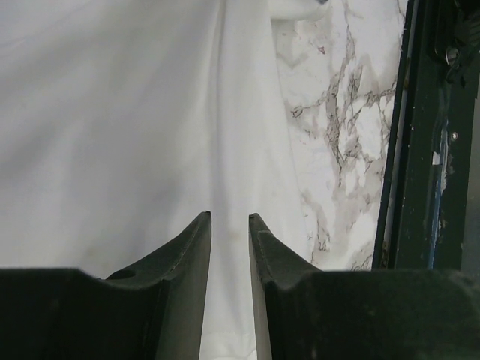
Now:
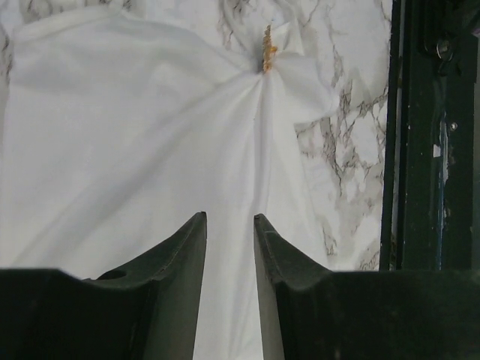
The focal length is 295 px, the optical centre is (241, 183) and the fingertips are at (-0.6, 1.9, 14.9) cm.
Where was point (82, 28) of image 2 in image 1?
out of view
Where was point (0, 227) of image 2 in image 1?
out of view
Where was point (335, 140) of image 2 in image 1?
[340, 125]
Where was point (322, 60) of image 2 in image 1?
[335, 38]
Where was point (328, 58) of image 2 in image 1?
[341, 37]
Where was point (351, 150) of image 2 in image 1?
[354, 139]
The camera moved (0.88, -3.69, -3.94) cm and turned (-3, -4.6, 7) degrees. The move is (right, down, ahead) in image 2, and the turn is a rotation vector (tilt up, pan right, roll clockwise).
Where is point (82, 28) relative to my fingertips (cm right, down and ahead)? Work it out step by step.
Match in image 1: out of view, so can't triangulate
Depth ≈ 21.6 cm
Right of the camera ≈ -11.9 cm
Down from the camera ≈ -11.6 cm
Offset = (right, down, depth) − fingertips = (-11.9, -11.6, 21.6) − (-0.6, 1.9, 14.9) = (-11.3, -13.5, 6.7) cm
Between the fingers? no
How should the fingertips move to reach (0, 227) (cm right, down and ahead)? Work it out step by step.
Match in image 1: out of view, so can't triangulate
Depth ≈ 19.3 cm
Right of the camera ≈ -16.1 cm
Down from the camera ≈ 2.9 cm
Offset = (right, down, depth) − fingertips = (-16.1, 2.9, 19.3) − (-0.6, 1.9, 14.9) = (-15.5, 1.0, 4.4) cm
Between the fingers? no
